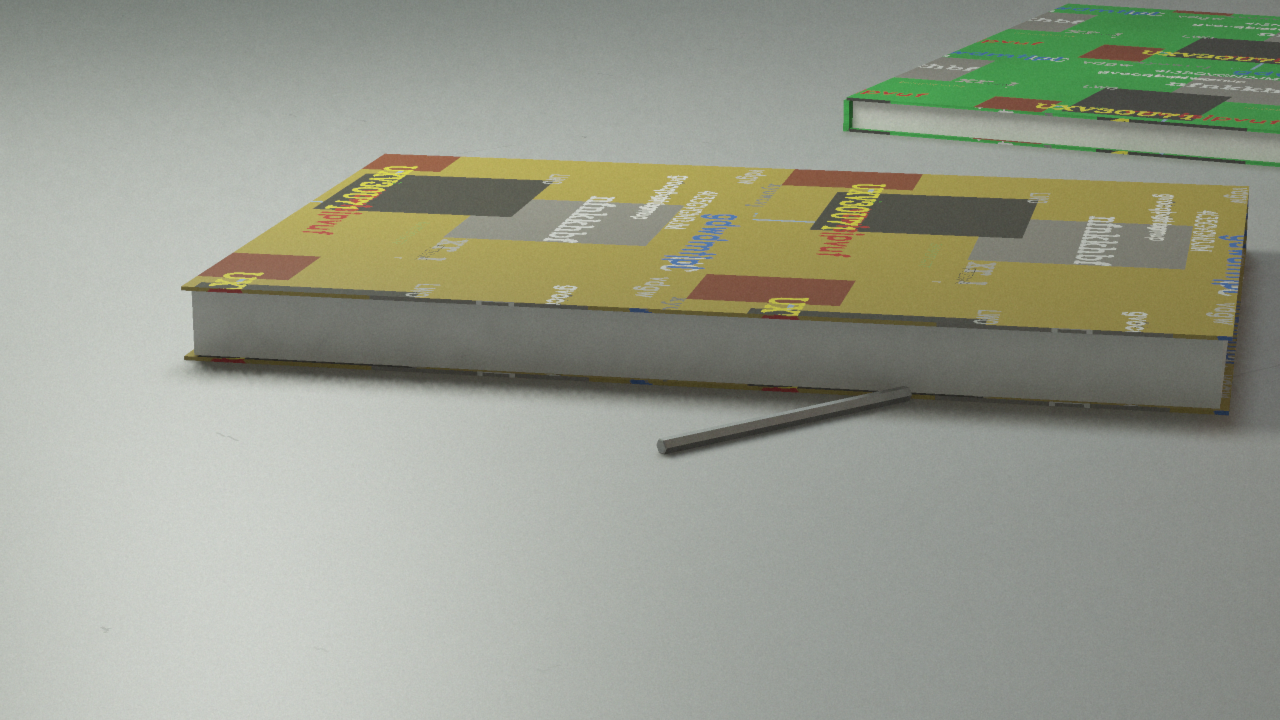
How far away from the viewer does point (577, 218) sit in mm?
782

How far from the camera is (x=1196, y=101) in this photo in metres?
0.979

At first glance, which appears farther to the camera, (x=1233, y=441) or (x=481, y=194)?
(x=481, y=194)

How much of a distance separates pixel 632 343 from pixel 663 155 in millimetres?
269

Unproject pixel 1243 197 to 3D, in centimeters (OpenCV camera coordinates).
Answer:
(15.9, -4.3, 80.3)

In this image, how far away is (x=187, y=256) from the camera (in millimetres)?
821

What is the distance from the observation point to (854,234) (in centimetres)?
76.2

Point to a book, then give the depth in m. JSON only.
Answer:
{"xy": [749, 281], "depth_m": 0.714}

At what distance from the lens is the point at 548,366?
699 millimetres

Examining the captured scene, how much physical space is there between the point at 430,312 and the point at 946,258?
128mm

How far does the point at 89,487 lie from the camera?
619 mm

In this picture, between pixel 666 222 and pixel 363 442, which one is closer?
pixel 363 442

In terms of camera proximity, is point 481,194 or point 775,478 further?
point 481,194

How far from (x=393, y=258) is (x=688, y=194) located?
0.104 metres

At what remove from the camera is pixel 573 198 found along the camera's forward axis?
0.806 metres

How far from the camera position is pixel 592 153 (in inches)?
37.73

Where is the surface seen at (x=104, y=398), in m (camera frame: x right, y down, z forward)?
(-0.120, 0.009, 0.684)

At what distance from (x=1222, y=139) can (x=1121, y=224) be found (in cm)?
18.1
